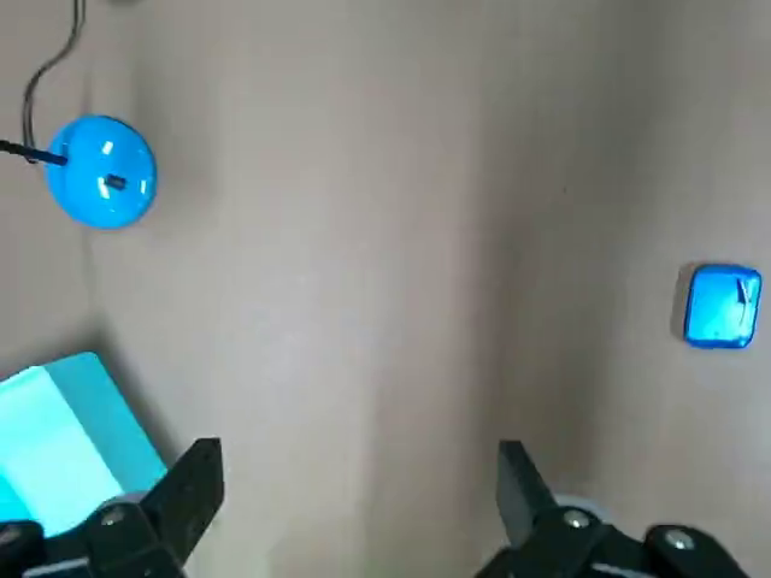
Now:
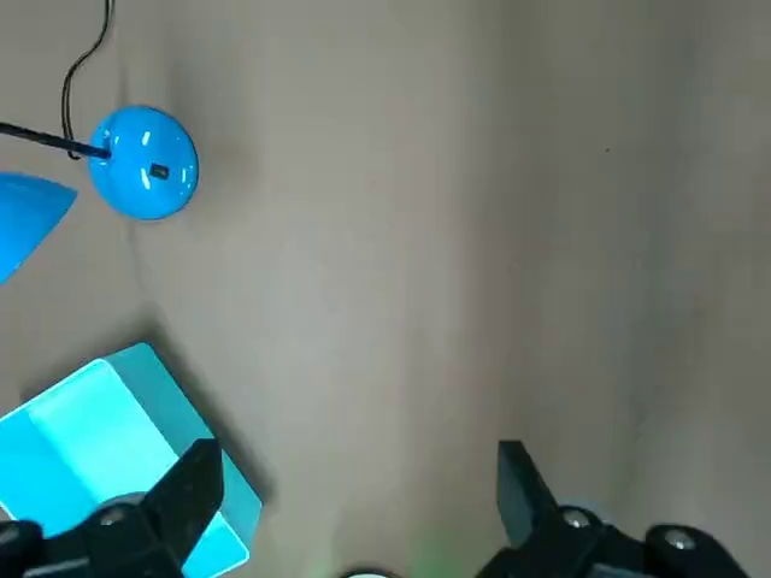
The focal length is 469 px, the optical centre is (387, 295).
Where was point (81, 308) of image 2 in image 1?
[28, 312]
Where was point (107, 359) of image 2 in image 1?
[46, 367]
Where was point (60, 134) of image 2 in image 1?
[20, 140]
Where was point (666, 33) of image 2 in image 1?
[622, 83]
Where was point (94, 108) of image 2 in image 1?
[56, 114]
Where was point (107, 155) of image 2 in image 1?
[65, 162]
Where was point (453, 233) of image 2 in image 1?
[407, 262]
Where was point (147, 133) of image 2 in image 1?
[109, 142]
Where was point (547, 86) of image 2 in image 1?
[506, 125]
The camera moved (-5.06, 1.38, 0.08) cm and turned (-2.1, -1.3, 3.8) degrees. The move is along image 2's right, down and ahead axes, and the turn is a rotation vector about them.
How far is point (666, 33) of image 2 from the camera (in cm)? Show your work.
Match in image 1: (622, 83)
Lens distortion: small
With the camera's turn undone = (622, 83) rotated by (2.1, 1.3, -3.8) degrees = (624, 43)
Shift in x = 624 − 666 = -42 px
Pixels from centre = 624 − 387 = 237 px
Depth = (focal length × move right − pixels from centre × move ahead) / shift = (469 × (-5.06) − 237 × 0.08) / (-42) = (-2373.14 − 18.96) / (-42) = -2392.1 / (-42) = 57.0 cm
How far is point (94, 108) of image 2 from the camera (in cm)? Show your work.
Match in image 1: (56, 114)
Lens distortion: small
With the camera's turn undone = (56, 114) rotated by (2.1, 1.3, -3.8) degrees = (55, 119)
Shift in x = 55 − 94 = -39 px
Pixels from centre = 55 − 387 = -332 px
Depth = (focal length × move right − pixels from centre × move ahead) / shift = (469 × (-5.06) − (-332) × 0.08) / (-39) = (-2373.14 − (-26.56)) / (-39) = -2346.58 / (-39) = 60.2 cm
